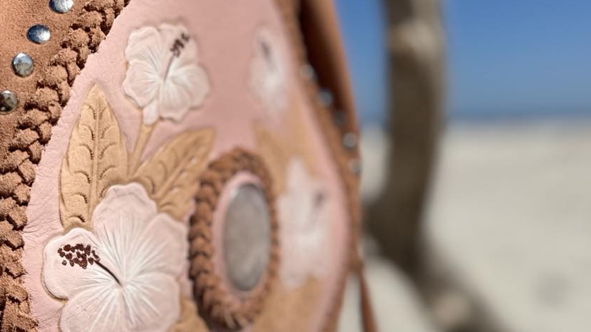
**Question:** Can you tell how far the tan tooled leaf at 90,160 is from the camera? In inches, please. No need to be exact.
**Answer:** 14

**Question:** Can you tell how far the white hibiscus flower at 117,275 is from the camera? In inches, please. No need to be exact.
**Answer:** 14

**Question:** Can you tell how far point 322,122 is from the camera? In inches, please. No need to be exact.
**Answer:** 19

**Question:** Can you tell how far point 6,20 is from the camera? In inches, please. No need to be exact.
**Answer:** 13

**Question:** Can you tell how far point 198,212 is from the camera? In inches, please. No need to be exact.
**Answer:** 15

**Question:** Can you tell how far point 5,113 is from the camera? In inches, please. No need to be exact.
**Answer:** 13

